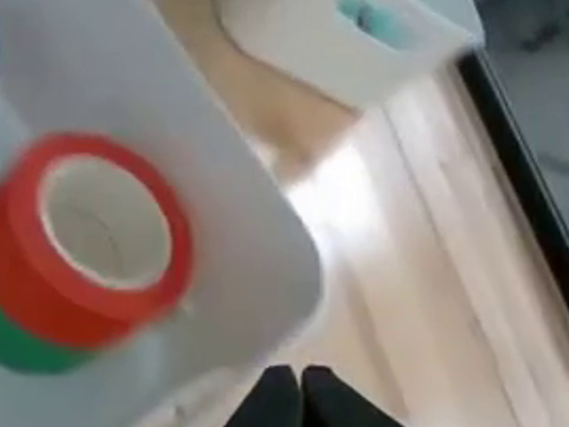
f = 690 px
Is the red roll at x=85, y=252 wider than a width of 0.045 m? yes
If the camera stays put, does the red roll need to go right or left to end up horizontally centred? right
